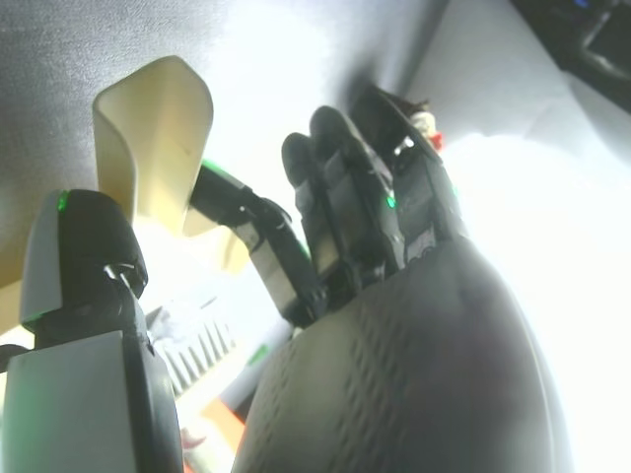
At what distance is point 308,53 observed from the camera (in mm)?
196

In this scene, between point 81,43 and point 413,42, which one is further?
point 413,42

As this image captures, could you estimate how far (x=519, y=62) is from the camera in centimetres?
28.2

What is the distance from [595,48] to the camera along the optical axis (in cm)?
283.9

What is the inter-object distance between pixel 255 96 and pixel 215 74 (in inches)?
1.34

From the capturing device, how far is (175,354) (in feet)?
0.920

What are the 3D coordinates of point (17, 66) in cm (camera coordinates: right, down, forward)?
(-9.4, -5.4, 9.2)

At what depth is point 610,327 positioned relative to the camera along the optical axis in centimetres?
34.0

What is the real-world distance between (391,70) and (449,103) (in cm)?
7.3

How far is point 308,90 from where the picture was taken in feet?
0.723

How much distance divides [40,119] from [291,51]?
0.417 feet

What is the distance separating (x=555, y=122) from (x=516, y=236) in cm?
12.1

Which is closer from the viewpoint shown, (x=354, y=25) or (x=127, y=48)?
(x=127, y=48)

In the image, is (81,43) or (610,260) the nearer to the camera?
(81,43)

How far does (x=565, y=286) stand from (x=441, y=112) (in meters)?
0.228

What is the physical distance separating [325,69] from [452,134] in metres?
0.176

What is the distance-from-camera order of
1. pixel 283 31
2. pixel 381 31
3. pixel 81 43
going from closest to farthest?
1. pixel 81 43
2. pixel 283 31
3. pixel 381 31

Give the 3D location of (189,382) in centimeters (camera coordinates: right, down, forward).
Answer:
(-13.7, 12.2, 30.1)

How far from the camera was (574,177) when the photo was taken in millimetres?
292

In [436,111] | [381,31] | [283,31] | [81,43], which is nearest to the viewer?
[81,43]

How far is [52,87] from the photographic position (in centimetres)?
10.2

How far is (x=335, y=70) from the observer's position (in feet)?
0.759

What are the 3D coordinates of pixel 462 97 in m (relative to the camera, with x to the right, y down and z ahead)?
(0.124, -0.153, 0.320)
